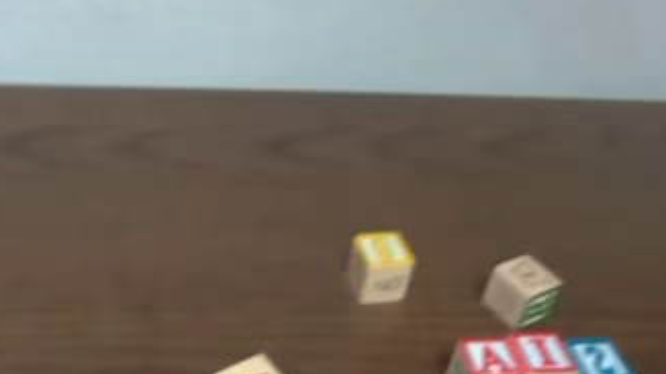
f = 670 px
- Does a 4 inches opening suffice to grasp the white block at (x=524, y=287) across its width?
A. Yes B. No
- A
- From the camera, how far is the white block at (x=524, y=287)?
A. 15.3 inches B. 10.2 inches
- A
